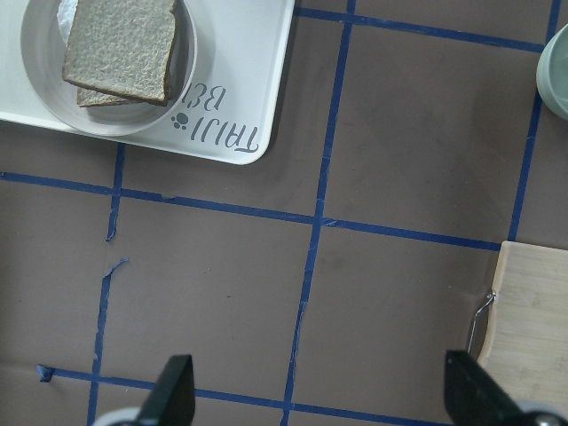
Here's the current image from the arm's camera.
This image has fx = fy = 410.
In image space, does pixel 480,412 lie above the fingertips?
no
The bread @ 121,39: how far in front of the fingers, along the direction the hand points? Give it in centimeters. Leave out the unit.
29.6
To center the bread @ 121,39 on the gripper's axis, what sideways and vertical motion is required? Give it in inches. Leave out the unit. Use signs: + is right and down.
[-7.4, -8.5]
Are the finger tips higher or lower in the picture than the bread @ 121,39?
lower
